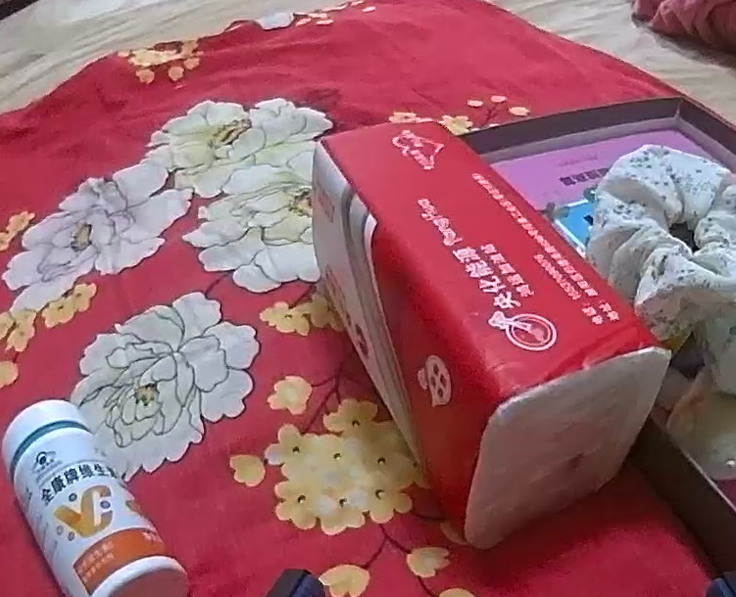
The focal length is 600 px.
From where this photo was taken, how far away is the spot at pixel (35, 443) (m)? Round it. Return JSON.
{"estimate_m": 0.23}
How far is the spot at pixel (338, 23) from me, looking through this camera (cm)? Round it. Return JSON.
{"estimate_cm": 64}
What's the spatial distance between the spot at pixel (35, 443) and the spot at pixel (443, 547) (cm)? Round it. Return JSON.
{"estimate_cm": 18}
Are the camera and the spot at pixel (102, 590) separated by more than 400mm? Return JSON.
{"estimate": false}
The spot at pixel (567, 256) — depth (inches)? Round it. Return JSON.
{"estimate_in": 8}
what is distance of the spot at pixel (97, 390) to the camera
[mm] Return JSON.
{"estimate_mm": 302}
